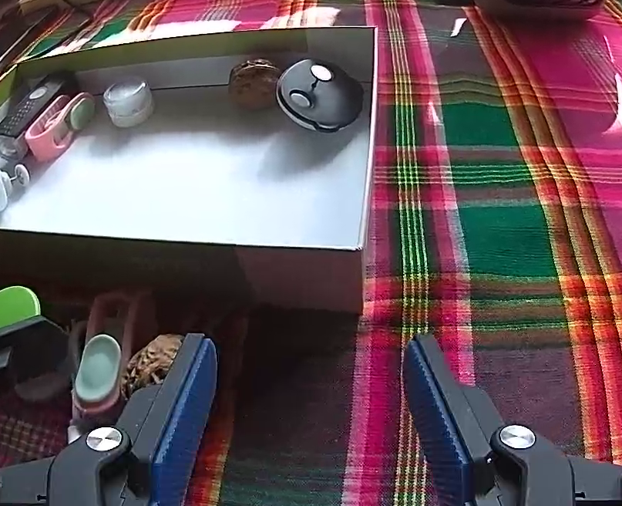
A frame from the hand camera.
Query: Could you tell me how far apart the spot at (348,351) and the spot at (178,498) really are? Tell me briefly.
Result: roughly 8.5 centimetres
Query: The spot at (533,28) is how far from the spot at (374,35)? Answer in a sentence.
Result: They're about 15.4 centimetres apart.
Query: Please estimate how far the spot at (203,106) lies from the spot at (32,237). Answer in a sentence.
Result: My estimate is 12.9 centimetres.
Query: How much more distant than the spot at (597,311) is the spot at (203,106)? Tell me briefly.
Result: Just about 9.8 centimetres.
